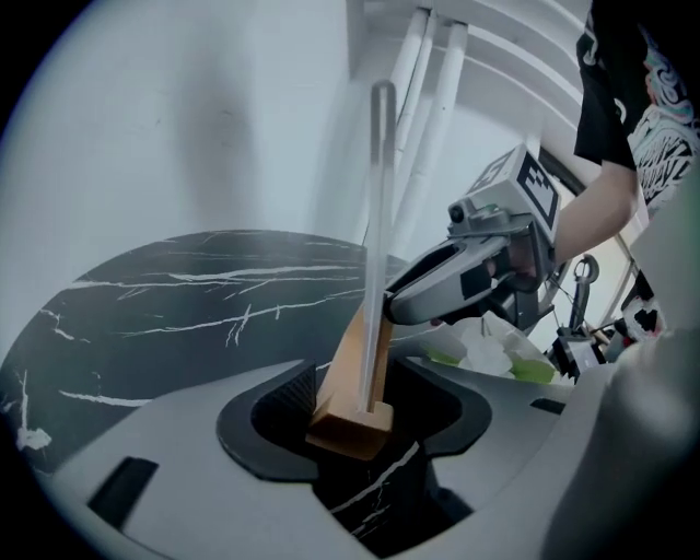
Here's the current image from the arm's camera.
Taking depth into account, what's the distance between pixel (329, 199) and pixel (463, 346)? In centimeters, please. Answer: Approximately 82.3 cm
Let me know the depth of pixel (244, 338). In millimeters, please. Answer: Approximately 125 mm
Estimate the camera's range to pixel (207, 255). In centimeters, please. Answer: Approximately 21.9 cm
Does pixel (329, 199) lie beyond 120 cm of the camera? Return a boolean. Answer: False
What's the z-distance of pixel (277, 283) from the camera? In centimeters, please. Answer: Approximately 21.1 cm
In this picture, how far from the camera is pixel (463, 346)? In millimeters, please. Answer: Approximately 183 mm
